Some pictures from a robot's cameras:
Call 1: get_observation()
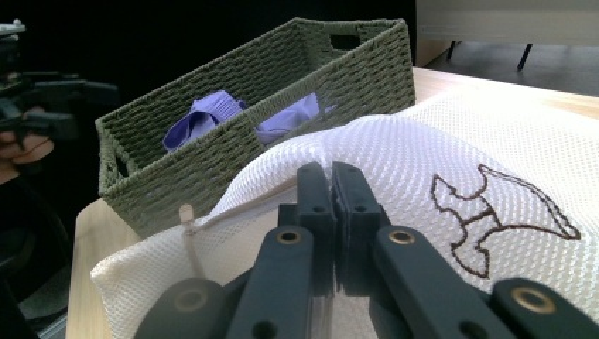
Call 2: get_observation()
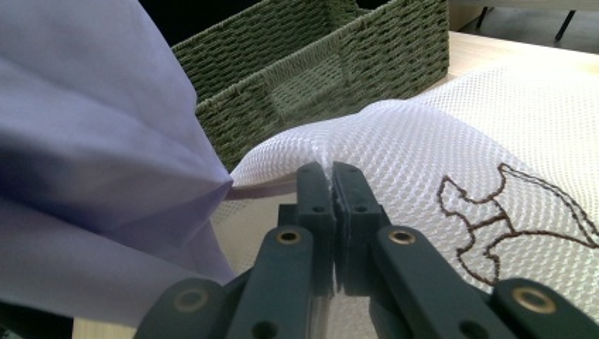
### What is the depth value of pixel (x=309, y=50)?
28.5 centimeters

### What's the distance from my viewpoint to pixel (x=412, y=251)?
6.6 centimeters

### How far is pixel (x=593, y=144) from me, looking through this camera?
23.9 centimeters

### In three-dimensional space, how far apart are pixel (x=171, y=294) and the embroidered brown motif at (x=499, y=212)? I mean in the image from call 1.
15.4 centimeters

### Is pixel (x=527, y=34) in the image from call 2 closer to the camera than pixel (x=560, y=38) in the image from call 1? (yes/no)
no

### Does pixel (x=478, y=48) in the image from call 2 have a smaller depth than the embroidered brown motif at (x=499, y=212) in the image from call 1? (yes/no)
no

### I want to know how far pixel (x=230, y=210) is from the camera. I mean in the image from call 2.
33.0 centimeters

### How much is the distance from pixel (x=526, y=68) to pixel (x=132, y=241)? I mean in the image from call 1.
189.1 centimeters

